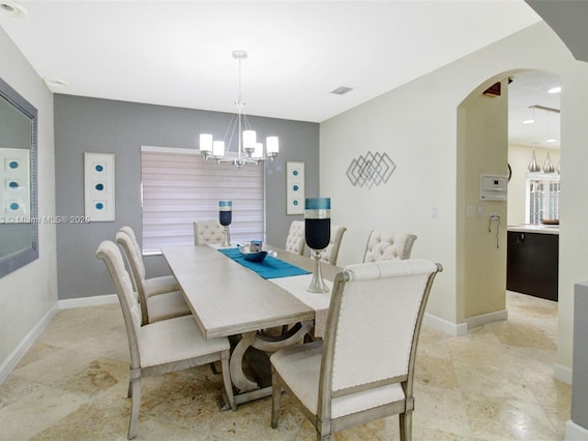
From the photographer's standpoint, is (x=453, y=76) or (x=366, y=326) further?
(x=453, y=76)

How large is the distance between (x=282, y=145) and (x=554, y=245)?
3.77 meters

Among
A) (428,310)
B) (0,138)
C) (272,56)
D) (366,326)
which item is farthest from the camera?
(428,310)

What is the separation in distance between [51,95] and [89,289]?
7.54 ft

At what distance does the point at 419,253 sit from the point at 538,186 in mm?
6501

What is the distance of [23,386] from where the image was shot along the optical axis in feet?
7.24

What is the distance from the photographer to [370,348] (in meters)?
1.30

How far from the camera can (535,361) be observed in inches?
102

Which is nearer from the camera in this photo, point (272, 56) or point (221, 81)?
point (272, 56)

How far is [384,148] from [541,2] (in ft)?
7.92

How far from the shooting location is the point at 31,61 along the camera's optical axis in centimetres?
294

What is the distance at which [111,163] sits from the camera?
4026 mm

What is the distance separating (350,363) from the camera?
1281 mm

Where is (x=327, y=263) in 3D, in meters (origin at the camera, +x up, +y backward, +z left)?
(-0.36, -2.75, -0.28)

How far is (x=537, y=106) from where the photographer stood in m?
4.75

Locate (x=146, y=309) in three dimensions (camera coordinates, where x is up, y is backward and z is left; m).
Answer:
(-0.65, -2.37, 1.08)

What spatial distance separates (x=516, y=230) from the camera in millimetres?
4357

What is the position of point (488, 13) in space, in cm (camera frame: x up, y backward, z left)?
(142, -228, -134)

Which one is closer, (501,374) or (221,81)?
(501,374)

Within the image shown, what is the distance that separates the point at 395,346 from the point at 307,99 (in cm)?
342

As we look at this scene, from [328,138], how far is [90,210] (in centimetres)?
342

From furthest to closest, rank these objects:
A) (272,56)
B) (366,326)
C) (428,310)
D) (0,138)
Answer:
(428,310)
(272,56)
(0,138)
(366,326)

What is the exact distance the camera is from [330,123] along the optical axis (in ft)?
16.4
